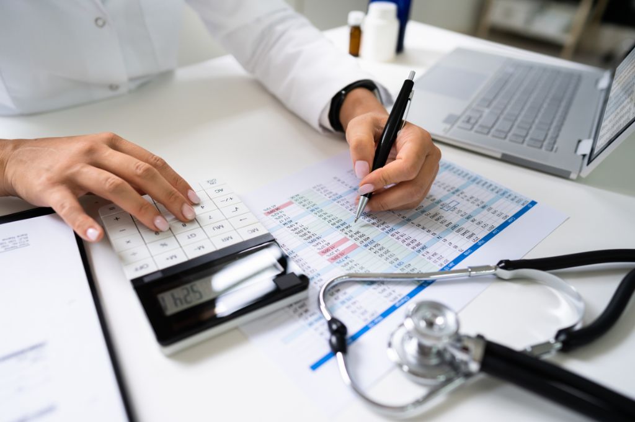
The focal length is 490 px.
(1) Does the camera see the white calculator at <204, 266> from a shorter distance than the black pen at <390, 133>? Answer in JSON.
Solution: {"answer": true}
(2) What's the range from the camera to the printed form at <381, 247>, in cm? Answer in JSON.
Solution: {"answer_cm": 36.4}
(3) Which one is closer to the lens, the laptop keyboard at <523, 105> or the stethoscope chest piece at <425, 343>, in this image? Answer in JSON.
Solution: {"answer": "stethoscope chest piece"}
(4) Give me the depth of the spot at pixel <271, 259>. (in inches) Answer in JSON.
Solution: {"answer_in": 13.0}
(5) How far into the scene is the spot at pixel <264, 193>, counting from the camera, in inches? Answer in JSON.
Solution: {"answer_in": 15.9}
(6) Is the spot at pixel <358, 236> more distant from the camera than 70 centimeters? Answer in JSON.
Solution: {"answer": false}
